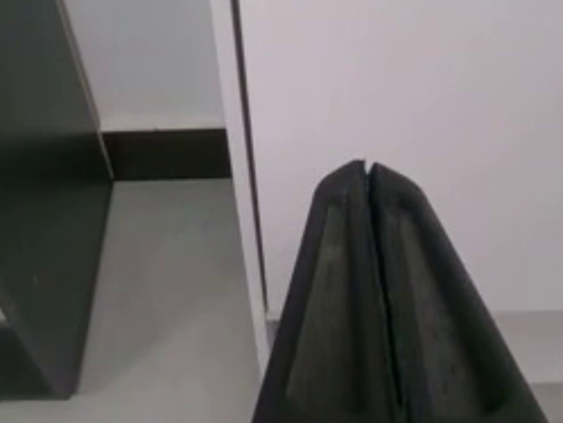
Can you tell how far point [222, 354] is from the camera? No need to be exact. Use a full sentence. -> Point [222, 354] has a depth from the camera of 61 centimeters.
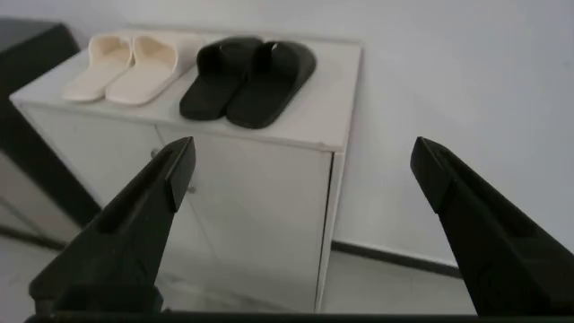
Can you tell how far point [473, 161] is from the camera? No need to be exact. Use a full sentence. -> Point [473, 161] has a depth from the camera of 69 centimeters.
